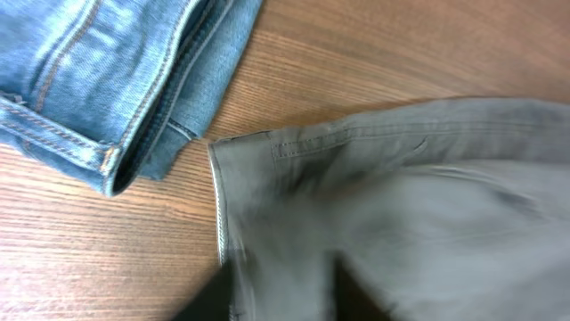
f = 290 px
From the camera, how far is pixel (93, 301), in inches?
About 7.2 inches from the camera.
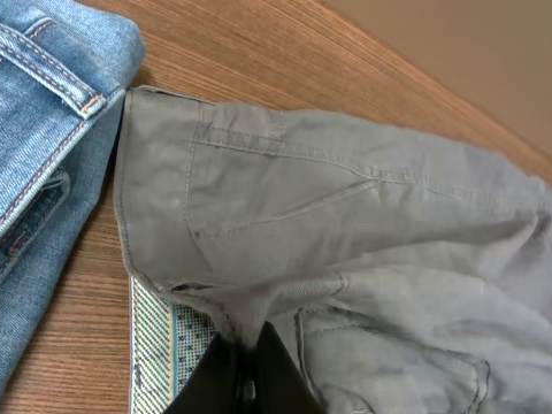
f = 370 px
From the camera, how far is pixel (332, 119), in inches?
About 10.6 inches from the camera.
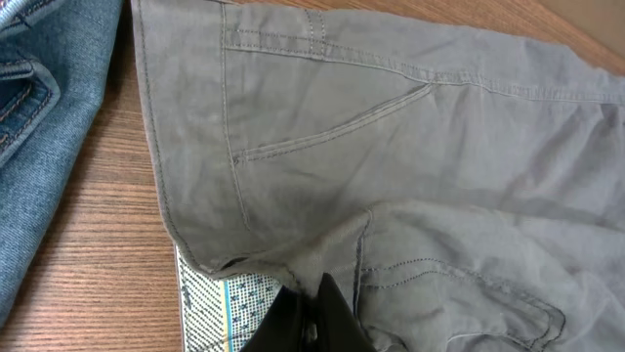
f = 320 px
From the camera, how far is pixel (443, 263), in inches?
About 8.2 inches from the camera.
